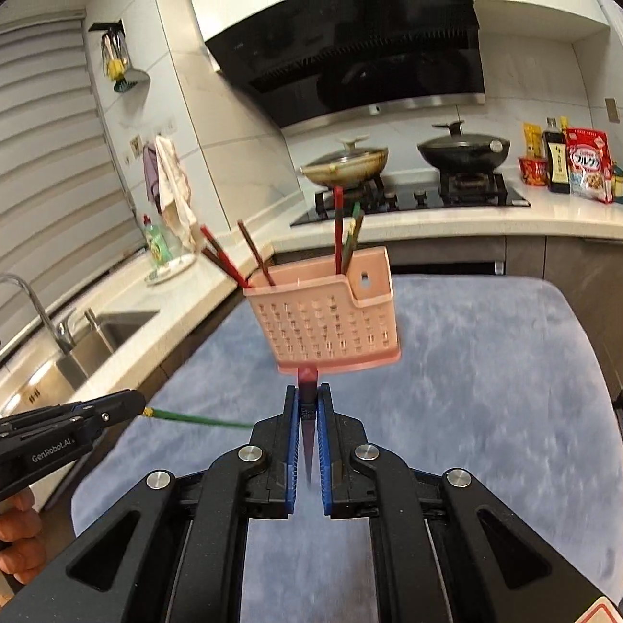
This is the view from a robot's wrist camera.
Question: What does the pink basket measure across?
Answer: 0.178 m

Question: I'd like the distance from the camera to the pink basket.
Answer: 0.381 m

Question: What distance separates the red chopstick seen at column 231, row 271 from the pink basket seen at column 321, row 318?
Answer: 0.129 m

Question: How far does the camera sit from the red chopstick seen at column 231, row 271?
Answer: 0.358 m

